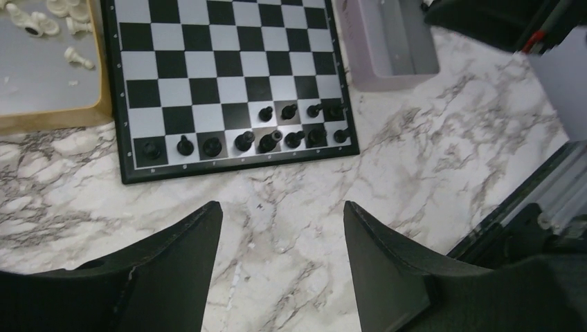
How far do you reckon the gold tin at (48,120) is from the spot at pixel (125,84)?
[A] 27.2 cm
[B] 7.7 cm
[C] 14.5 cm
[B]
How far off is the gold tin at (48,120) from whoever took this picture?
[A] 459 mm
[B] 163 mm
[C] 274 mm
[C]
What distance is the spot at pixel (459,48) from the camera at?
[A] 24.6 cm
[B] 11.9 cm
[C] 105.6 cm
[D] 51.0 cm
[D]
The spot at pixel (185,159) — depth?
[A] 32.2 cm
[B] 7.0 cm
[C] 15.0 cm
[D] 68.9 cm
[A]
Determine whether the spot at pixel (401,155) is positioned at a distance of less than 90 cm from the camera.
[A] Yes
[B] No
[A]
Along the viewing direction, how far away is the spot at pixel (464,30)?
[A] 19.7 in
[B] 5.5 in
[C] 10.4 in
[C]
